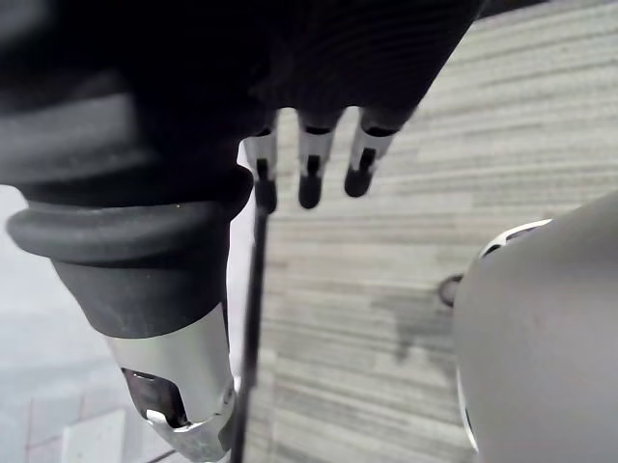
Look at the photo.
From where this photo was taken, how far away is point [489, 15]?
A: 0.549m
B: 0.790m
C: 0.381m
D: 1.137m
Answer: A
Depth to point [423, 407], please.
A: 0.510m
B: 1.077m
C: 2.275m
D: 4.807m
Answer: A
When you look at this picture and think about how far things are from the camera, which would you say is nearer, point [157, 306] or point [416, 155]?
A: point [157, 306]
B: point [416, 155]
Answer: A
is point [222, 272] behind point [33, 293] depth-wise
A: Yes
B: No
Answer: B
